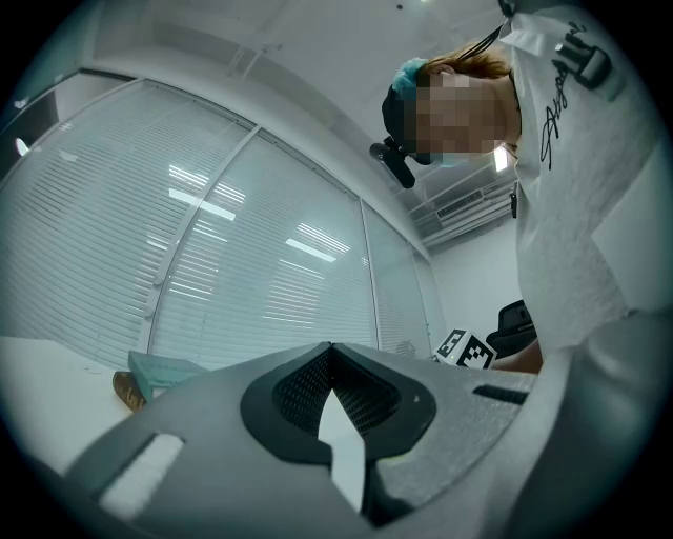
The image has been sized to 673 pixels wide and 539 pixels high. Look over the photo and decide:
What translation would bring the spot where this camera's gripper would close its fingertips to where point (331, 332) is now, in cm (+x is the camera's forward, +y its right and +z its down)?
(64.3, -3.0, 28.6)

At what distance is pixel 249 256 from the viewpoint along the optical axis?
61.3 cm

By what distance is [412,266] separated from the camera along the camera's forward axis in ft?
6.436

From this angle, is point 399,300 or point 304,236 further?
point 399,300

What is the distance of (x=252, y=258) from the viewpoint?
0.618 meters

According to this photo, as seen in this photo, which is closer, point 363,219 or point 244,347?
point 244,347

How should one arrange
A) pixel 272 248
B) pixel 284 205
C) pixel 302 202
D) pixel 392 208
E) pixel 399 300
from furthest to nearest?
pixel 392 208 > pixel 399 300 > pixel 302 202 > pixel 284 205 > pixel 272 248

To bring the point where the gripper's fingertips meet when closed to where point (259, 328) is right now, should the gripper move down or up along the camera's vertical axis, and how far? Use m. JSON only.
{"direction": "down", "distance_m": 0.190}

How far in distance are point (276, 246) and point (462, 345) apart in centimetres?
73.8

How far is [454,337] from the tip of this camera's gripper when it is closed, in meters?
0.232

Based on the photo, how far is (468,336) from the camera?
7.37 inches

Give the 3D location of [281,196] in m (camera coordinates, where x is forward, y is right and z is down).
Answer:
(0.850, -0.317, -0.391)

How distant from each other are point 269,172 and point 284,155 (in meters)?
0.290

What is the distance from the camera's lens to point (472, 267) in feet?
7.811

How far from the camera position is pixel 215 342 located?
0.416m

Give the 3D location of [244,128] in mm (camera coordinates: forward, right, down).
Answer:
(814, -641, -945)

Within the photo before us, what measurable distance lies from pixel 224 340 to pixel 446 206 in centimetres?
328.8

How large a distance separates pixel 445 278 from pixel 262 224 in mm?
3177

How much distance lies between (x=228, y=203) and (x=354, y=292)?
2.747ft

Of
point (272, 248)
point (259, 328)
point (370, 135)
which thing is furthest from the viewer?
point (370, 135)

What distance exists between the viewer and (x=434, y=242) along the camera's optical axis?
9.493 feet

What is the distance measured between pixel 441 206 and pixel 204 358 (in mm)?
3801

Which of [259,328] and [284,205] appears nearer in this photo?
[259,328]

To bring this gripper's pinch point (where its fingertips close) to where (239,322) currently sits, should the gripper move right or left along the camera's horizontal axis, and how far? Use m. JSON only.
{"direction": "left", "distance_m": 0.354}

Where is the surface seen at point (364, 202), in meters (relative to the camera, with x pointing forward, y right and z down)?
(1.585, 0.294, -0.642)

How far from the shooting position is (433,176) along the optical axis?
2246 millimetres

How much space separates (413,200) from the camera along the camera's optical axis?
2.770 m
